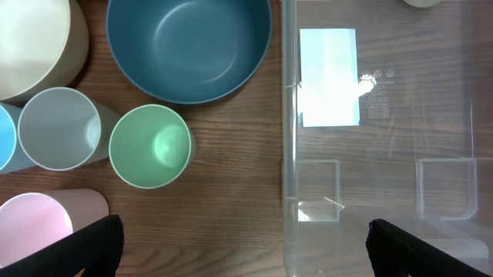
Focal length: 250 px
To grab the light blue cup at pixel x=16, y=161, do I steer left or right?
left
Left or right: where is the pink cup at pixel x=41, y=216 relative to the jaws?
left
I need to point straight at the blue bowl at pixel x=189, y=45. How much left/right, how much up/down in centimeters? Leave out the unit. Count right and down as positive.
(-7.4, -4.1)
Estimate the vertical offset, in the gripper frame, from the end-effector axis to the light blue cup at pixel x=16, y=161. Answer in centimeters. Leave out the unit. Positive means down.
5.0
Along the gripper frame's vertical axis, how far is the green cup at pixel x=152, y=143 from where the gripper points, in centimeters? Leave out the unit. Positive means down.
6.6
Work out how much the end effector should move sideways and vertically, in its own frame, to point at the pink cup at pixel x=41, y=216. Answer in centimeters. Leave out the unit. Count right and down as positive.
(-22.5, 12.3)
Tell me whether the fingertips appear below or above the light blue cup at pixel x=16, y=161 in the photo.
below
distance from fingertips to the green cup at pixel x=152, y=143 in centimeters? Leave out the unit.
24.1
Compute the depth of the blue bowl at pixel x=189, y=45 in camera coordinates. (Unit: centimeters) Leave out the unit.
31.4
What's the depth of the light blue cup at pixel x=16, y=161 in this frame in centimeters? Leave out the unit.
23.5
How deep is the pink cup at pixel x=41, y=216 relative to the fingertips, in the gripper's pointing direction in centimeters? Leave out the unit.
13.5
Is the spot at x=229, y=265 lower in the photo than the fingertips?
yes
